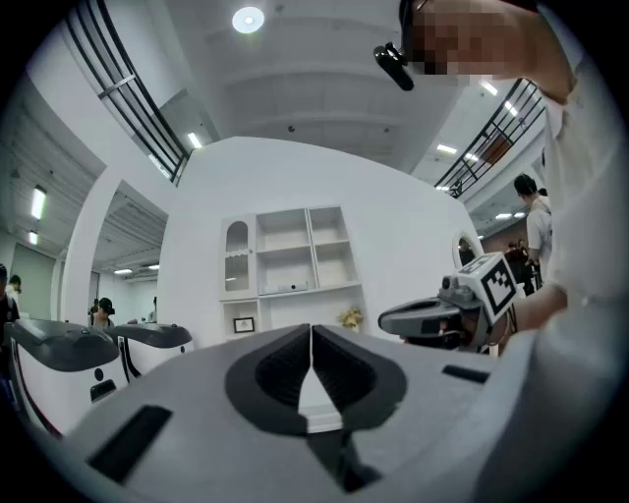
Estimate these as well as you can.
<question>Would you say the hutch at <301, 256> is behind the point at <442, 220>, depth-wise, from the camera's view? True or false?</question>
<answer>False</answer>
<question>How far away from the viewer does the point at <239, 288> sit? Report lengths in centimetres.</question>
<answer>93.0 centimetres</answer>
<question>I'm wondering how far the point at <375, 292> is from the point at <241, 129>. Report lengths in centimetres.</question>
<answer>483.7 centimetres</answer>
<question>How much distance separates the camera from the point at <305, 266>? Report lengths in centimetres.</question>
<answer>123.5 centimetres</answer>
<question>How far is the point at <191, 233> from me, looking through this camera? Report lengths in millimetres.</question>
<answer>1307 millimetres</answer>
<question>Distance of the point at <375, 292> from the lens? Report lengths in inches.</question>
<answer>45.8 inches</answer>
